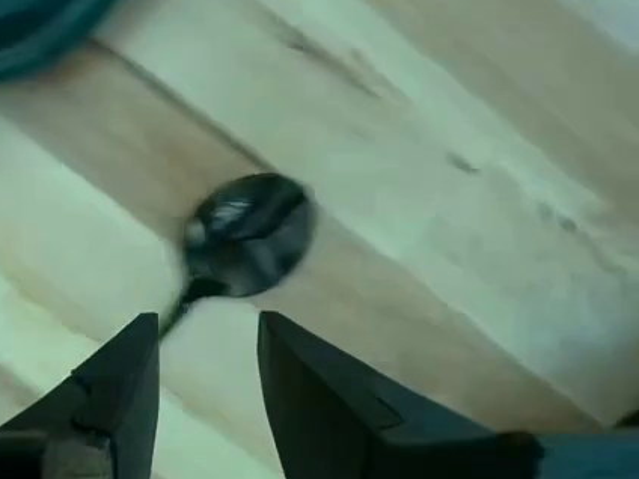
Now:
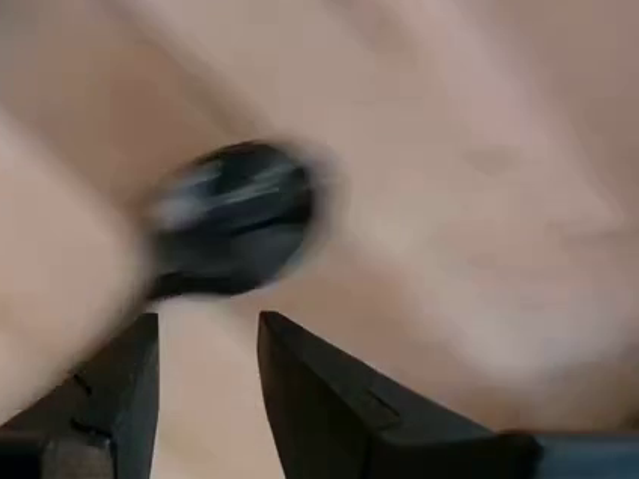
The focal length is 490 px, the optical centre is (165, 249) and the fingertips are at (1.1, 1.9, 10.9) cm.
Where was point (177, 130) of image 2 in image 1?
[200, 171]
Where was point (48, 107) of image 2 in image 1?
[109, 165]
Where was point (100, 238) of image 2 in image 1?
[149, 258]
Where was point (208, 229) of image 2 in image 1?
[221, 246]
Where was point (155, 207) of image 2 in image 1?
[188, 231]
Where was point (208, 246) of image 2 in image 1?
[228, 256]
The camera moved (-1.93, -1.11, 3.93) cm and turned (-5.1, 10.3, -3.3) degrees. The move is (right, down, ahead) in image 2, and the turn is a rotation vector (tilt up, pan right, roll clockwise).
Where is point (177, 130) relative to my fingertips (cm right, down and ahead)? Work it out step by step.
In image 1: (200, 171)
Lens distortion: small
With the camera's turn undone = (200, 171) rotated by (5.1, -10.3, 3.3) degrees = (117, 125)
Parallax in x = 117 − 177 = -60 px
Pixels from centre = 117 − 165 = -48 px
Depth = (focal length × move right − pixels from centre × move ahead) ÷ parallax = (490 × (-1.93) − (-48) × 3.93) ÷ (-60) = (-945.7 − (-188.64)) ÷ (-60) = -757.06 ÷ (-60) = 12.6 cm
Right of the camera = (x − centre x) × depth ÷ focal length = (177 − 165) × 12.6 ÷ 490 = 0.3 cm
Down from the camera = (y − centre y) × depth ÷ focal length = (130 − 249) × 12.6 ÷ 490 = -3.1 cm
Offset = (right, down, depth) − fingertips = (0.3, -3.1, 12.6) − (1.1, 1.9, 10.9) = (-0.8, -5.0, 1.7) cm
Would closing now pinch that exact spot? no
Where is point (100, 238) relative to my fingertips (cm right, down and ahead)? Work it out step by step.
In image 1: (149, 258)
Lens distortion: small
With the camera's turn undone = (149, 258) rotated by (5.1, -10.3, 3.3) degrees = (60, 210)
Parallax in x = 60 − 100 = -40 px
Pixels from centre = 60 − 165 = -105 px
Depth = (focal length × move right − pixels from centre × move ahead) ÷ parallax = (490 × (-1.93) − (-105) × 3.93) ÷ (-40) = (-945.7 − (-412.65)) ÷ (-40) = -533.05 ÷ (-40) = 13.3 cm
Right of the camera = (x − centre x) × depth ÷ focal length = (100 − 165) × 13.3 ÷ 490 = -1.8 cm
Down from the camera = (y − centre y) × depth ÷ focal length = (238 − 249) × 13.3 ÷ 490 = -0.3 cm
Offset = (right, down, depth) − fingertips = (-1.8, -0.3, 13.3) − (1.1, 1.9, 10.9) = (-2.9, -2.2, 2.4) cm
Would closing now pinch that exact spot? no
